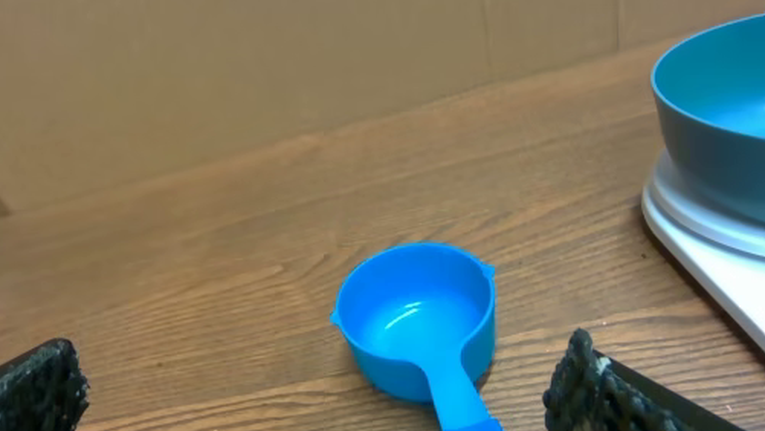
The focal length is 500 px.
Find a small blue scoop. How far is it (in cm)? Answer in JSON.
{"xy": [417, 297], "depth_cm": 31.4}
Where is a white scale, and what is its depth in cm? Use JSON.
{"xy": [745, 259], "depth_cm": 25.7}
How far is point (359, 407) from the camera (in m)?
0.277
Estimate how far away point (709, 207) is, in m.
0.271
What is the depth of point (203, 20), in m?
0.561
